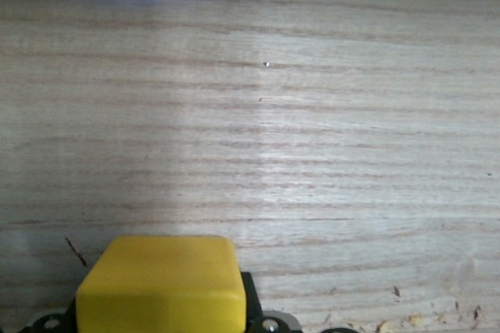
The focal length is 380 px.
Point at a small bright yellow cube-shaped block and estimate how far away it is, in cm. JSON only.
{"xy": [160, 302], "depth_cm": 10.8}
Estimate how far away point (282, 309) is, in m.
0.164
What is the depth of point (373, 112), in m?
0.157
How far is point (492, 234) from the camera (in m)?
0.169
